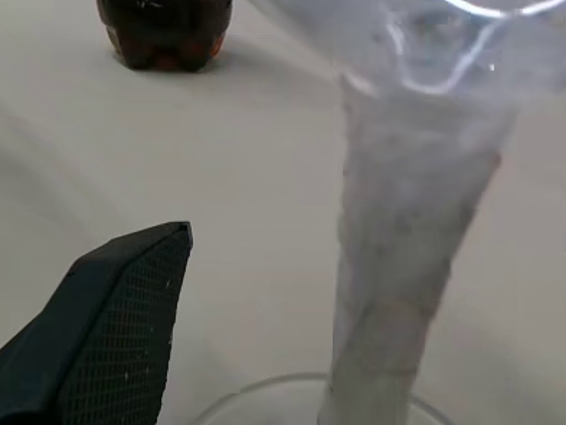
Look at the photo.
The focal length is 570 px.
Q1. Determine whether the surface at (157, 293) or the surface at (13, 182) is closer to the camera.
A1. The surface at (157, 293).

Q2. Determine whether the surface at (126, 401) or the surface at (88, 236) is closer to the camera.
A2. The surface at (126, 401).

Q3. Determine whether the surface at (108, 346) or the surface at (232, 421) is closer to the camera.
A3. The surface at (108, 346).

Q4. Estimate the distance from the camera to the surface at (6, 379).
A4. Roughly 6.1 centimeters.

